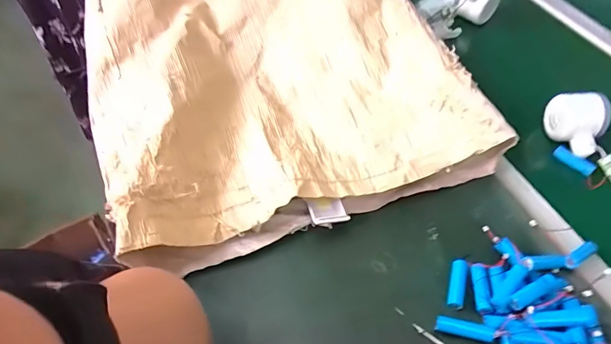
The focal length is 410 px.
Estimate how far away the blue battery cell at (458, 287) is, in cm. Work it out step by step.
Endpoints: (461, 258), (454, 308)
Real size: about 5.1 cm
Size in the image = sqrt((461 - 454)^2 + (308 - 258)^2) = 50 px
Depth = focal length * real size / size in the image = 410 * 5.1 / 50 = 41.8 cm
